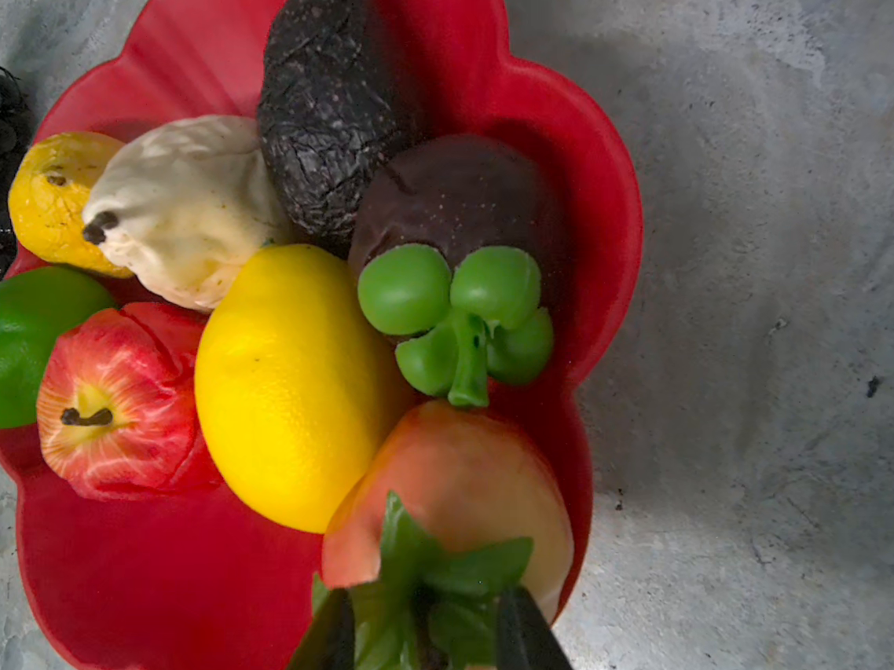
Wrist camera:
The range from the camera to the big lemon at (293, 389) is 15.1 centimeters.
Measured against the claw, the big lemon at (293, 389) lies left.
To face the strawberry at (456, 477) head-on, the hand should translate 0.8 centimeters to the right and 1.4 centimeters up.
The left-right offset of the fruit bowl at (152, 585) with respect to the end effector is 9.8 centimeters to the left.
The strawberry at (456, 477) is at a depth of 10.6 centimeters.
